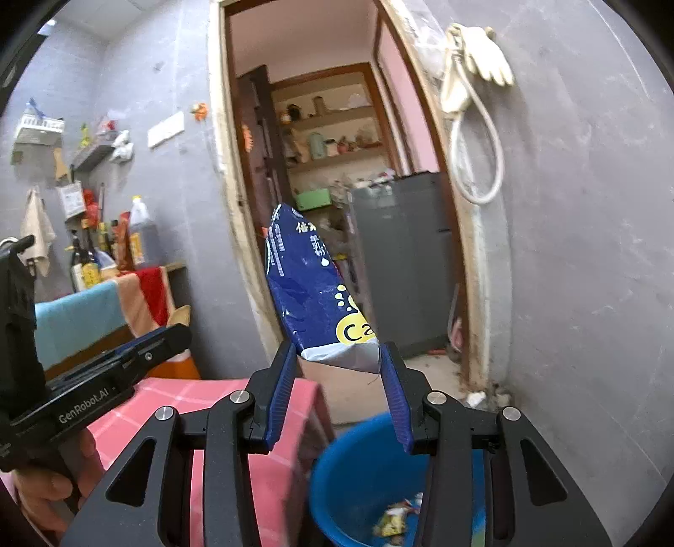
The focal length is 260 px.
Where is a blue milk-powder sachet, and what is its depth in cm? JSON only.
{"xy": [328, 331], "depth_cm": 12.5}
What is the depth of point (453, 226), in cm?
81.1
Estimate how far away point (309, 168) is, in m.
1.932
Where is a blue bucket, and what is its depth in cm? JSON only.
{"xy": [363, 473], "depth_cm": 35.2}
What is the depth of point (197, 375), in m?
0.678
